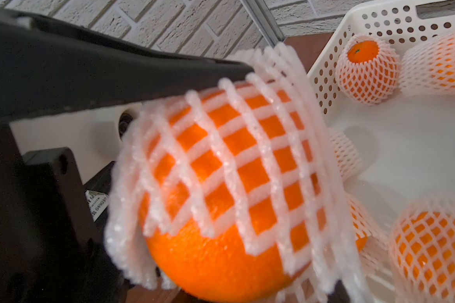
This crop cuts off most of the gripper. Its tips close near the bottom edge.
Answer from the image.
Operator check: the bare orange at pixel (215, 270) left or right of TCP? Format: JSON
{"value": "left"}

